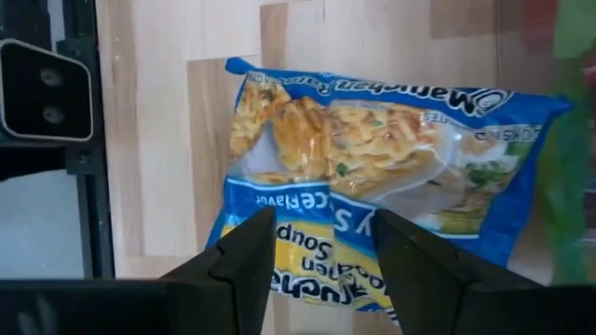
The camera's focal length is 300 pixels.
Question: What planar move lines the claw up with the blue noodle-soup packet at (373, 177), no forward motion?
Answer: right 16 millimetres, up 16 millimetres

Question: distance camera the blue noodle-soup packet at (373, 177)
Answer: 107 millimetres

